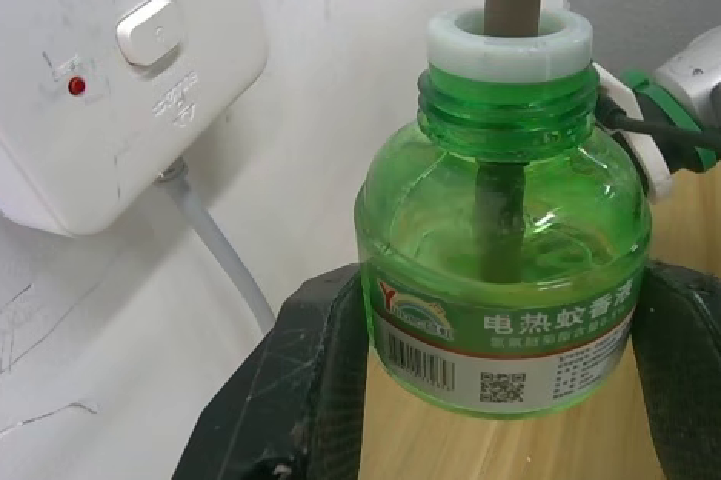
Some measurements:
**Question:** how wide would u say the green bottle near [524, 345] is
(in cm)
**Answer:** 4.3 centimetres

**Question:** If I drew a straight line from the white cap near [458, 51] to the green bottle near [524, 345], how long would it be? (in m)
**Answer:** 0.039 metres

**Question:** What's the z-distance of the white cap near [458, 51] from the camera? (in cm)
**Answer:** 7.3 centimetres

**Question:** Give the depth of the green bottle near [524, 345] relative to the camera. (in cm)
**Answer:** 8.1 centimetres

